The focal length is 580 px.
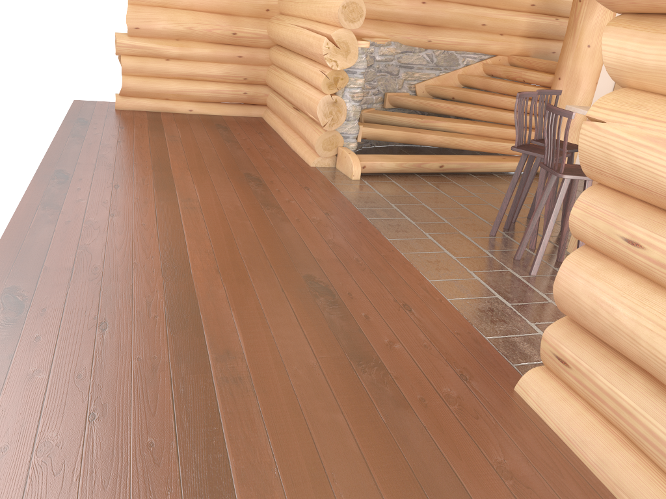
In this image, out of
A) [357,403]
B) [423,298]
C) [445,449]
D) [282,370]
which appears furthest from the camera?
[423,298]

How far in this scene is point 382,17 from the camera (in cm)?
784

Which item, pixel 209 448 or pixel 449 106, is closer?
pixel 209 448

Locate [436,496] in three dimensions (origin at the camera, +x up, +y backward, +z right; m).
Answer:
(-1.03, -2.41, 0.43)

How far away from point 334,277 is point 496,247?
1.75 meters

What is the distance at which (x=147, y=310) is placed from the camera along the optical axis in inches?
140

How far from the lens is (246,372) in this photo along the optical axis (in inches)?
121

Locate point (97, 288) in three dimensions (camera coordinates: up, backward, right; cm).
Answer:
(-25, -373, -153)

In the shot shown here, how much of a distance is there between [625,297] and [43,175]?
5.33 meters

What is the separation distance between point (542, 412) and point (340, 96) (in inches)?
190

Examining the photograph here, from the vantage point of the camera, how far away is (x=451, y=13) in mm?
8033

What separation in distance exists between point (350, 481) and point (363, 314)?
146cm

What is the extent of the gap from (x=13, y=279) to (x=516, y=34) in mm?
7572

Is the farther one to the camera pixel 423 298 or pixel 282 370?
pixel 423 298

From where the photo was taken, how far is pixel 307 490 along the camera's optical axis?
236 centimetres

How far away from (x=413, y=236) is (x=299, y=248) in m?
1.13

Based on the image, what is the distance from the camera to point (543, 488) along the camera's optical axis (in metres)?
2.51

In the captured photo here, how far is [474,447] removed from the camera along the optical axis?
2.72 m

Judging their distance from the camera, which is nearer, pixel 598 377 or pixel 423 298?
pixel 598 377

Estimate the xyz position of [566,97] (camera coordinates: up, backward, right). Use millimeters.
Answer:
(2022, -7647, 3091)

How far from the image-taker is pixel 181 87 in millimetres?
9166

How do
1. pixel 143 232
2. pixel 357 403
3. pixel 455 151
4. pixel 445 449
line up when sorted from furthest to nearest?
pixel 455 151
pixel 143 232
pixel 357 403
pixel 445 449

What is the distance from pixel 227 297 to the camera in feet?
12.5
